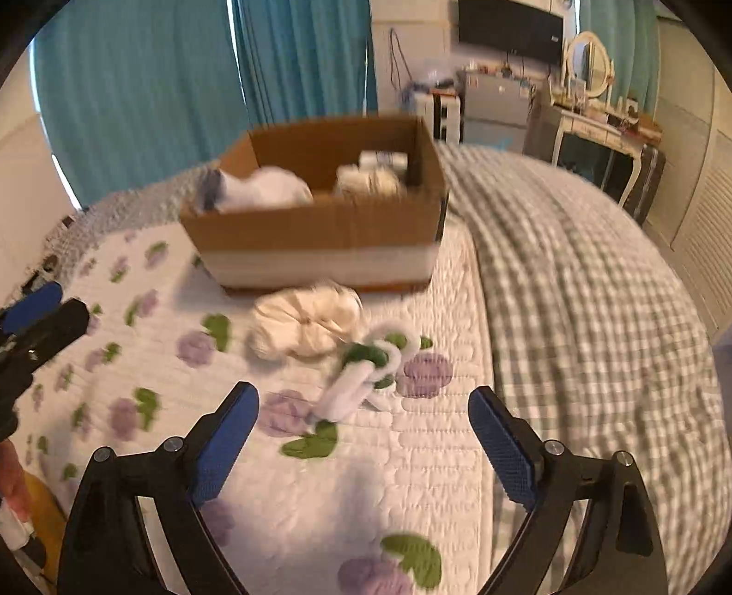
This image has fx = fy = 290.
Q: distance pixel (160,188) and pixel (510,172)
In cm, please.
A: 74.5 centimeters.
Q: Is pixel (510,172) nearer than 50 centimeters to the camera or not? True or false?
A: True.
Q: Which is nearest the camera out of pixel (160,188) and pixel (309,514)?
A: Pixel (309,514).
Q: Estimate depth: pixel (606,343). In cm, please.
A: 20.0 centimeters.
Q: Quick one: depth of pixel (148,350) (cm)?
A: 24.5 centimeters.
